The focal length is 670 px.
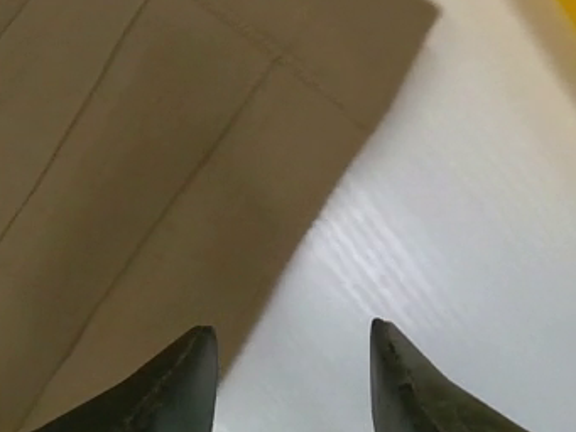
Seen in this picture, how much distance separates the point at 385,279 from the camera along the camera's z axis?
238 millimetres

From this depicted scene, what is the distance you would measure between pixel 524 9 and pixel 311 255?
114 millimetres

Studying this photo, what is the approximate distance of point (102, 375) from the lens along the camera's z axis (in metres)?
0.23

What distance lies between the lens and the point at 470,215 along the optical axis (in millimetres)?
238

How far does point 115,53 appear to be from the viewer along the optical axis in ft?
0.72

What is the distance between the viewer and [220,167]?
22.5 cm

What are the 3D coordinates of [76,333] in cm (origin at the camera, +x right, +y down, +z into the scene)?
(-7.1, 4.0, 22.6)

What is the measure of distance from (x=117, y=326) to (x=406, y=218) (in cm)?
10.7

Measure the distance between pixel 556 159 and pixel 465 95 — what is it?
4.2 cm

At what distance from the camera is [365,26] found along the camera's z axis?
0.23m

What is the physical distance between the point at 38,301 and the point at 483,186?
16.0cm

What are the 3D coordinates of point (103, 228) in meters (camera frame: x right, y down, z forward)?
(-0.061, 0.004, 0.223)

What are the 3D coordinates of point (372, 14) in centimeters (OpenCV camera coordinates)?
(2.8, -6.7, 22.6)

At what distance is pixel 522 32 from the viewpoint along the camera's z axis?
0.23 metres

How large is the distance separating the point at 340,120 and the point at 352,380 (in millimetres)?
93

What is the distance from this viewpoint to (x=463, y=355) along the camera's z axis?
0.24 m

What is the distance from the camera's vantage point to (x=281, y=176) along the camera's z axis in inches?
8.96
